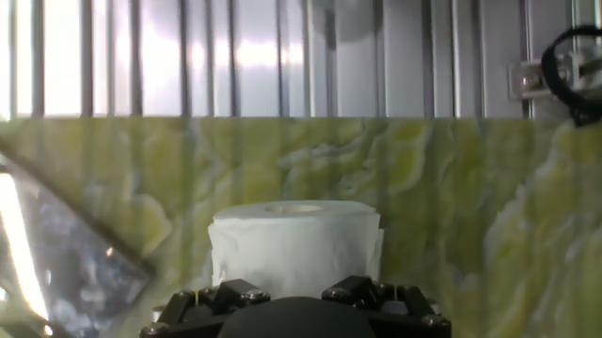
depth reading for the spot at pixel (373, 138): 13.6 inches.
depth reading for the spot at pixel (182, 139): 13.5 inches.
depth reading for the spot at pixel (553, 277): 13.6 inches.
